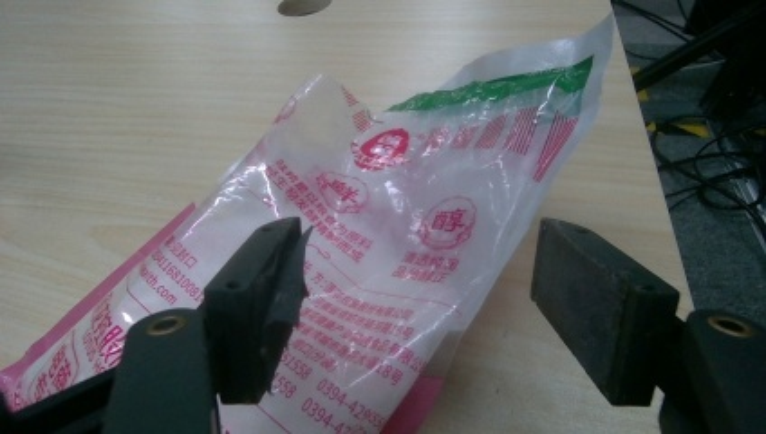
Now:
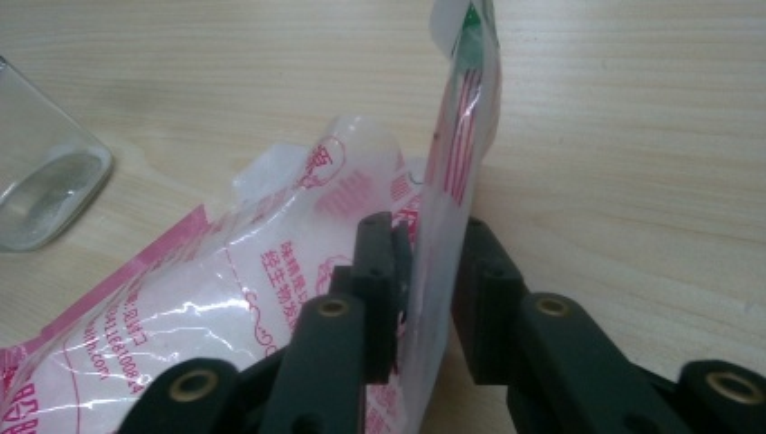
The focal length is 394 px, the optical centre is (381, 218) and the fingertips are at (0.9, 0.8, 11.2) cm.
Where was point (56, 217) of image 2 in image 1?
out of view
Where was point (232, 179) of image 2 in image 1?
[89, 248]
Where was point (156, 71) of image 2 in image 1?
[15, 135]
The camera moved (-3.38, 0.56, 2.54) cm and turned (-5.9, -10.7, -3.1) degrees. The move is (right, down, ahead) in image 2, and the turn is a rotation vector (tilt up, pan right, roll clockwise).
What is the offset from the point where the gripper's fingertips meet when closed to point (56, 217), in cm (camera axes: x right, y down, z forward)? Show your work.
In image 1: out of view, so can't triangulate
Estimated depth ~ 19.8 cm
Right of the camera ~ -16.5 cm
Down from the camera ~ 0.0 cm
From the fingertips = (right, down, depth) - fingertips = (-16.5, 0.0, 19.8) - (0.9, 0.8, 11.2) = (-17.4, -0.8, 8.6) cm
If I closed now, would that point be between the fingertips? no
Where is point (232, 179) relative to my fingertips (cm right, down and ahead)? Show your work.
In image 1: (89, 248)
Lens distortion: small
Without the rotation = (89, 248) rotated by (5.9, 10.7, 3.1) degrees = (190, 194)
Parallax in x = 190 - 232 = -42 px
Pixels from centre = 190 - 381 = -191 px
Depth = (focal length * move right - pixels from centre * move ahead) / parallax = (394 * (-3.38) - (-191) * 2.54) / (-42) = (-1331.72 - (-485.14)) / (-42) = -846.58 / (-42) = 20.2 cm
Right of the camera = (x - centre x) * depth / focal length = (232 - 381) * 20.2 / 394 = -7.6 cm
Down from the camera = (y - centre y) * depth / focal length = (179 - 218) * 20.2 / 394 = -2.0 cm
From the fingertips = (right, down, depth) - fingertips = (-7.6, -2.0, 20.2) - (0.9, 0.8, 11.2) = (-8.5, -2.8, 9.0) cm
If I closed now, would that point be between the fingertips? no
